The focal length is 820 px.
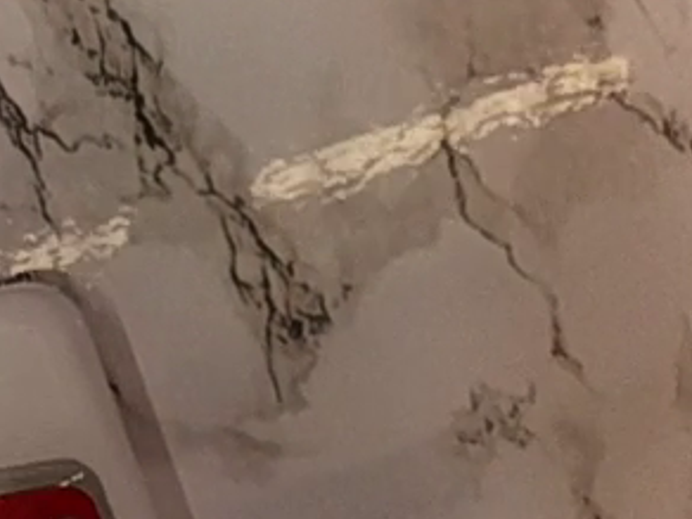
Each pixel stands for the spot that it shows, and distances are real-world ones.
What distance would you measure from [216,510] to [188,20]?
0.279 feet

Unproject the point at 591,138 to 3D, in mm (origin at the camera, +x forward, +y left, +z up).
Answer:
(144, -45, 21)

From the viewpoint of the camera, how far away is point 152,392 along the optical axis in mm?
135

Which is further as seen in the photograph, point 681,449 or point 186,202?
point 681,449

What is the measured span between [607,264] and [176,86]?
0.084 meters

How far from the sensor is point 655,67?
0.145 m

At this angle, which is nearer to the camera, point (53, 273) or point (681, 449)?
point (53, 273)

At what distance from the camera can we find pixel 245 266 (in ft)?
0.445

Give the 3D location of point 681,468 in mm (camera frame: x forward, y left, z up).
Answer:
(157, -69, -43)

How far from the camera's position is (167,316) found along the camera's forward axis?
0.441ft

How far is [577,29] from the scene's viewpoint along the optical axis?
0.464 ft

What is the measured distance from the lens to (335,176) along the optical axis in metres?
0.137

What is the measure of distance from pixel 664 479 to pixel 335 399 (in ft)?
0.237

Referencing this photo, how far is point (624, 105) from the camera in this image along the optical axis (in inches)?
5.70

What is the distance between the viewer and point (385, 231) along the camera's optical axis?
13.9 cm

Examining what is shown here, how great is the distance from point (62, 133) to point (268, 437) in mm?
63

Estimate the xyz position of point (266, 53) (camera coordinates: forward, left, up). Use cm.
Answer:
(13.2, 1.3, 3.4)

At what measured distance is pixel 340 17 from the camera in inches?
5.26

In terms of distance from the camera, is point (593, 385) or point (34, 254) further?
point (593, 385)

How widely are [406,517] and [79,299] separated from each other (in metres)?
0.071
